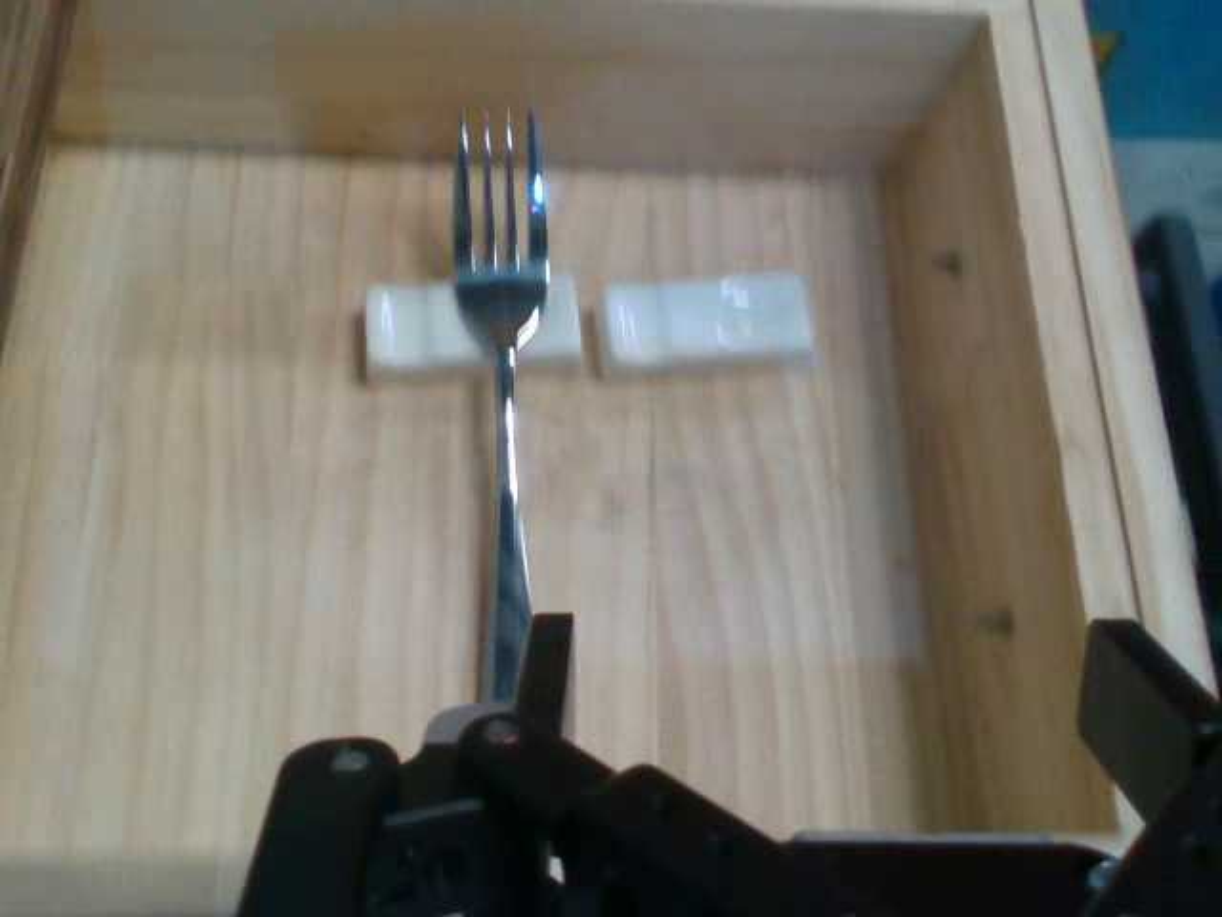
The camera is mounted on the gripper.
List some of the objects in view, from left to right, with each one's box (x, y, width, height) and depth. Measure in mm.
1. wooden drawer: [0, 0, 1212, 913]; 392 mm
2. silver metal fork: [453, 111, 97, 592]; 397 mm

